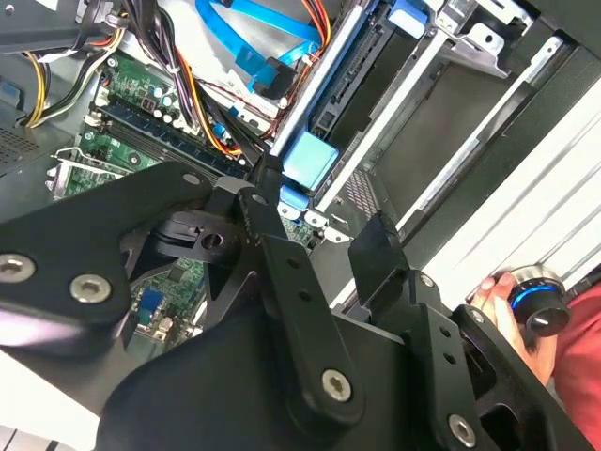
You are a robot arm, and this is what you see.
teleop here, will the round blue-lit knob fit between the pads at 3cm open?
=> No.
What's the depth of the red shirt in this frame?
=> 59.9cm.
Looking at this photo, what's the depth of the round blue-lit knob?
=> 39.6cm.
